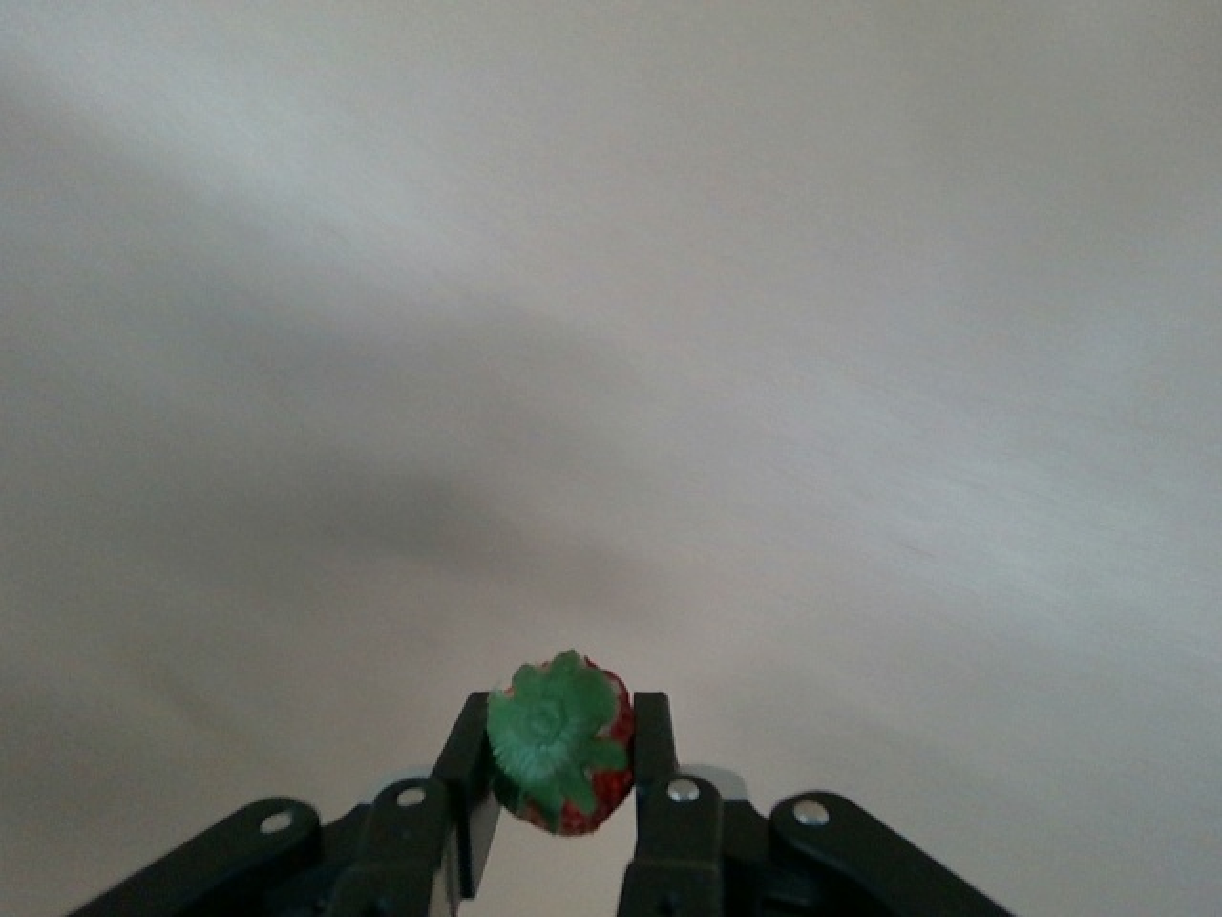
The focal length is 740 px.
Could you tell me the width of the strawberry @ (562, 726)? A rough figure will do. About 25 mm.
